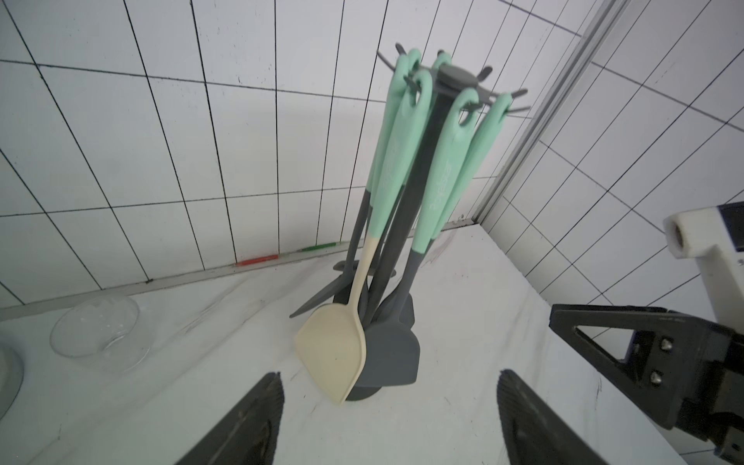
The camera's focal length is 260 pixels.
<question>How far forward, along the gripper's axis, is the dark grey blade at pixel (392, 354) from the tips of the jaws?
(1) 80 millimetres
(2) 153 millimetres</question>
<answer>(2) 153 millimetres</answer>
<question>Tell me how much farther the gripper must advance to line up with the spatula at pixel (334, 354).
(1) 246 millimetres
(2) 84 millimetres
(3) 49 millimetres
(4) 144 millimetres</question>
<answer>(4) 144 millimetres</answer>
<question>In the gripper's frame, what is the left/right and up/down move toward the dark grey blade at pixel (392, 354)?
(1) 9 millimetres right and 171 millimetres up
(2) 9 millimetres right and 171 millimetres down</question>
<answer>(2) 9 millimetres right and 171 millimetres down</answer>
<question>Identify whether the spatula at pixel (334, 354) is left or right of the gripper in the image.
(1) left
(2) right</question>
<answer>(1) left</answer>
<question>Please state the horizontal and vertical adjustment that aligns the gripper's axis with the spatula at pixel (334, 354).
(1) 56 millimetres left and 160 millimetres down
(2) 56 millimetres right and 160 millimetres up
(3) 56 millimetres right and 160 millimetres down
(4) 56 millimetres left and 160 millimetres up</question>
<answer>(1) 56 millimetres left and 160 millimetres down</answer>
